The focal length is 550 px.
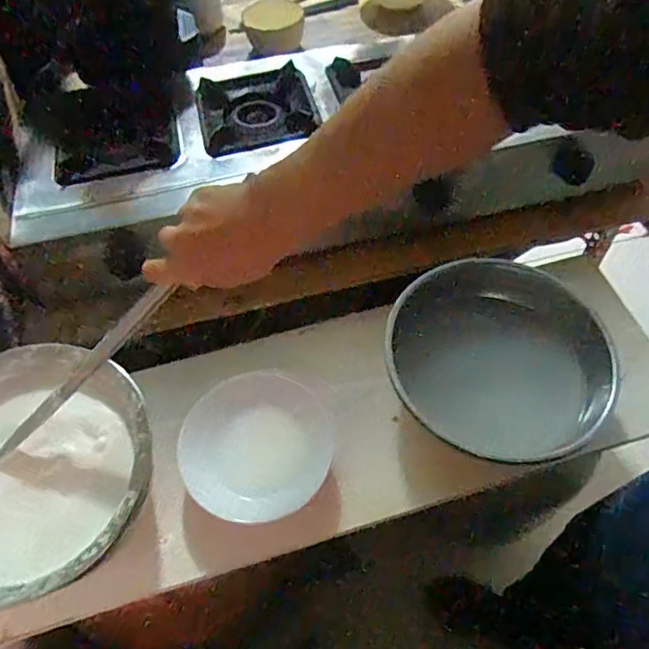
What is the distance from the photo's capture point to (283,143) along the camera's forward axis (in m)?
0.774

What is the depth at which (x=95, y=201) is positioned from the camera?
731 mm

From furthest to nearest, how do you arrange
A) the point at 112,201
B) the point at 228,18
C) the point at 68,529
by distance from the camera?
the point at 228,18 → the point at 112,201 → the point at 68,529

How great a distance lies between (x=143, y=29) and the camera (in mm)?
880

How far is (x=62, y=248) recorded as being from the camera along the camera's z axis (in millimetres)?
694

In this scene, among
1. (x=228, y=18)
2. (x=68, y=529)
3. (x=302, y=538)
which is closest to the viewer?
(x=68, y=529)

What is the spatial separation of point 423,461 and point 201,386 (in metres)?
0.319

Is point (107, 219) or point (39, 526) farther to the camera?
point (107, 219)

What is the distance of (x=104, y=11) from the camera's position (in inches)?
33.64

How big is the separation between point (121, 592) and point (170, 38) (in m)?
0.814

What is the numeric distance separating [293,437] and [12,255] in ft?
1.341

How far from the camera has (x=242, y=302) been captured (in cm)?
78.2

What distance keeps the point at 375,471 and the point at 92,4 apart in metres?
0.804

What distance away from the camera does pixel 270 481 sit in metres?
0.659

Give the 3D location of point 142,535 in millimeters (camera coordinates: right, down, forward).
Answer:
(-212, 245, 644)

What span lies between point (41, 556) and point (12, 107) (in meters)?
0.591

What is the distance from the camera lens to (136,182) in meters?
0.749

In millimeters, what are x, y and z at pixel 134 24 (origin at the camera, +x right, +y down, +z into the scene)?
(-299, -472, 872)

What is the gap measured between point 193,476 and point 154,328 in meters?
0.214

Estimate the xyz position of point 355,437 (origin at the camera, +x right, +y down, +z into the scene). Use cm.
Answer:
(3.9, 14.4, 70.7)

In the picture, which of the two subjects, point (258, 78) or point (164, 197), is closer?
point (164, 197)

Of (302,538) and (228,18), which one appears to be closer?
(302,538)

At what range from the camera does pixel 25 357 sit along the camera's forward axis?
2.134ft
